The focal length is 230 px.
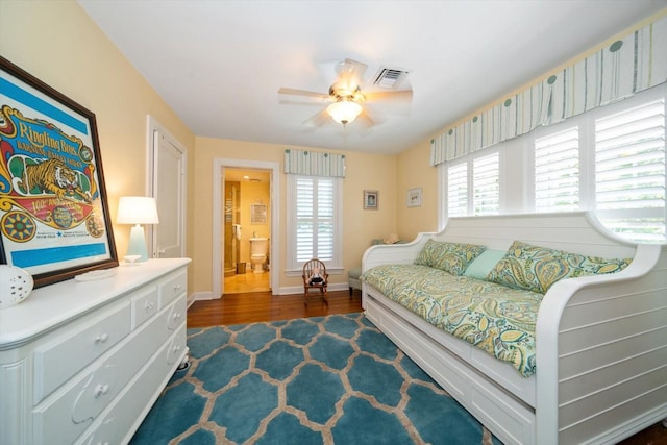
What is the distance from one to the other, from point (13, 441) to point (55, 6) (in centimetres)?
202

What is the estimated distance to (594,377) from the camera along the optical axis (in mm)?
1104

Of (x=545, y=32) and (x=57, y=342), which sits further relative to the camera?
(x=545, y=32)

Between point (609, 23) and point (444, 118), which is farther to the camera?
point (444, 118)

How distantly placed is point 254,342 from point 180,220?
1892 mm

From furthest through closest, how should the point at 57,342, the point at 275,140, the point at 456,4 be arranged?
the point at 275,140 → the point at 456,4 → the point at 57,342

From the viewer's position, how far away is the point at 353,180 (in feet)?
13.7

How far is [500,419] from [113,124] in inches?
125

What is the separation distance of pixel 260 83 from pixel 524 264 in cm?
282

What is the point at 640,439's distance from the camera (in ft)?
3.96

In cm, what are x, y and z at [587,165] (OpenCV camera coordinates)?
(199, -45, 178)

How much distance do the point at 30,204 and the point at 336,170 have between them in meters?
3.37

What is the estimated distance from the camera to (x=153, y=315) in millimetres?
1381

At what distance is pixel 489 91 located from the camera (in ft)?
7.45

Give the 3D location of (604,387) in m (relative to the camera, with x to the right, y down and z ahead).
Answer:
(1.35, 0.82, 1.13)

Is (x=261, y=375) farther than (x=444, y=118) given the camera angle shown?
No

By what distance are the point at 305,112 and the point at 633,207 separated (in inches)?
114

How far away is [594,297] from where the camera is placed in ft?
3.57

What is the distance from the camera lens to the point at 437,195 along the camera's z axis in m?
3.29

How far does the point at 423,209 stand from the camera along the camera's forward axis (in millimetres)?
3570

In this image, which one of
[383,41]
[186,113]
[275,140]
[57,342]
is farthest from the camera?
[275,140]

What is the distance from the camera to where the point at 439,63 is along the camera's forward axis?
6.15ft

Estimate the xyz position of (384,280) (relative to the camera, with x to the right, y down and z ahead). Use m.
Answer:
(0.54, 0.62, 2.41)
